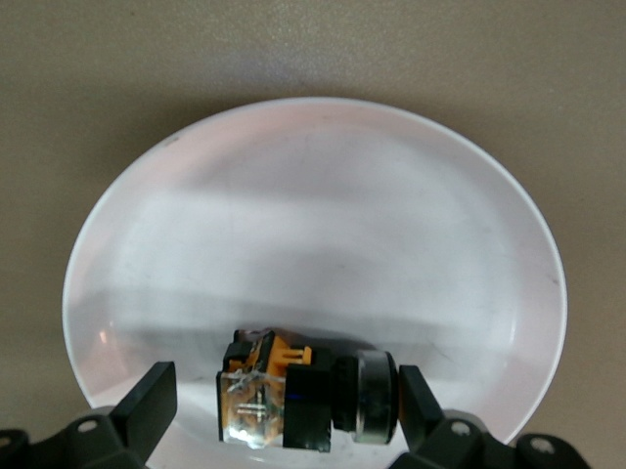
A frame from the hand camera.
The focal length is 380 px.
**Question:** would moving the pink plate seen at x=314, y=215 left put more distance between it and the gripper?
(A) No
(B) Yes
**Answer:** (A)

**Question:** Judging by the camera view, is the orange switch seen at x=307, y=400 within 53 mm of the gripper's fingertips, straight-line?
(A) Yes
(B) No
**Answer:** (A)

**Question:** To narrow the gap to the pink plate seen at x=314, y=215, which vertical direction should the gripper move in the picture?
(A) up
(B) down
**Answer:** (A)

